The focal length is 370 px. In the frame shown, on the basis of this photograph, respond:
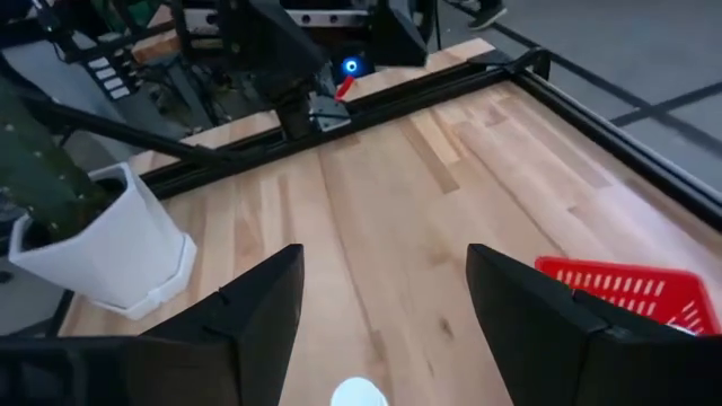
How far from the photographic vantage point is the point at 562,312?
0.066 m

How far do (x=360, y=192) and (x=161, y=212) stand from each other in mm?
254

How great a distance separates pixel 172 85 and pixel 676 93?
2.347m

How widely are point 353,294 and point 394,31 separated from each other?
26.7cm

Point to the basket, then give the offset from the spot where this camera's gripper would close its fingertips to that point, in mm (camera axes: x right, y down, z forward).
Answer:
(632, 287), offset (210, 51, 184)

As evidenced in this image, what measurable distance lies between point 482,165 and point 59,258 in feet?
1.606

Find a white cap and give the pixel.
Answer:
(360, 396)

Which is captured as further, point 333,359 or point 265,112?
point 265,112

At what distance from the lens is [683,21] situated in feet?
7.213

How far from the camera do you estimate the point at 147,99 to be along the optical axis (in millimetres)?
1613

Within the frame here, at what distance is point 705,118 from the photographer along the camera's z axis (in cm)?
160.5

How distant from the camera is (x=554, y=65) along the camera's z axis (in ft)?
7.226

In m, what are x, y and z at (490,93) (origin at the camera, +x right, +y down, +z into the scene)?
(0.218, -0.179, 0.609)

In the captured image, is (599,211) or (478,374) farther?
(599,211)

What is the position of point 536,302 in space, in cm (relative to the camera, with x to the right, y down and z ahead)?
(3.5, 2.0, 7.2)

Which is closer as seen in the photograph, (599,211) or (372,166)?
(599,211)

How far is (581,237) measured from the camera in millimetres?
380

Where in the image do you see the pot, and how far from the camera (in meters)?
[107,254], 0.375 meters

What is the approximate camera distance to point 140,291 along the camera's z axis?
0.424 m

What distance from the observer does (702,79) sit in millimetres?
1798
